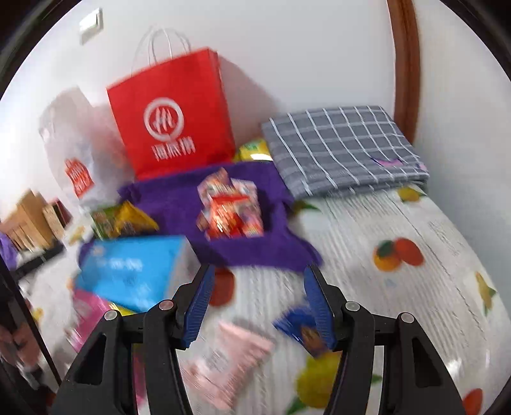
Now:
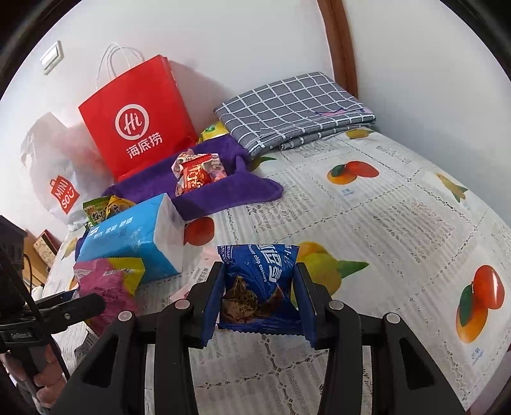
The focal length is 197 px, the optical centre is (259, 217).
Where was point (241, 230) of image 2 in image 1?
[266, 305]
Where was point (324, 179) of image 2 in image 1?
[369, 259]
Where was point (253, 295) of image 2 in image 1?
out of view
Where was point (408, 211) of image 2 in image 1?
[439, 319]
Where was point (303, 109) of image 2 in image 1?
[359, 150]
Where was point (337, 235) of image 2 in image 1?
hidden
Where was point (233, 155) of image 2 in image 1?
[274, 199]
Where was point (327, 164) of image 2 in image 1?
[375, 236]
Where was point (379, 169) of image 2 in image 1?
[425, 256]
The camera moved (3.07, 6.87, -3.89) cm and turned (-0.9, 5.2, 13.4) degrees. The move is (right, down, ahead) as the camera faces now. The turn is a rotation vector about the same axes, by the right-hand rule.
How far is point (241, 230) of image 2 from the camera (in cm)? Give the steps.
In image 1: (266, 305)
Lens distortion: too large to triangulate
Depth by eye ~ 22.7 cm
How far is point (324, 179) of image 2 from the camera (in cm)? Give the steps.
In image 1: (369, 259)
Lens distortion: too large to triangulate
Depth by eye ~ 25.7 cm
